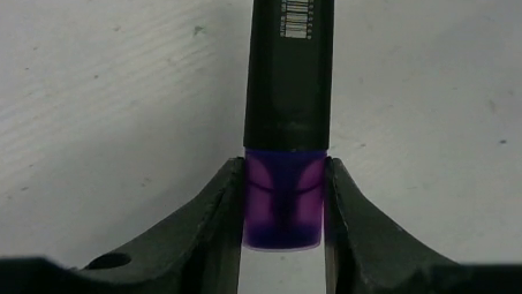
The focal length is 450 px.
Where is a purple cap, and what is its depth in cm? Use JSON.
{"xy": [282, 213], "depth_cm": 13.8}
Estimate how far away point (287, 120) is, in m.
0.138
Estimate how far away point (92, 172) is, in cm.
17.7
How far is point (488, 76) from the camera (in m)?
0.245
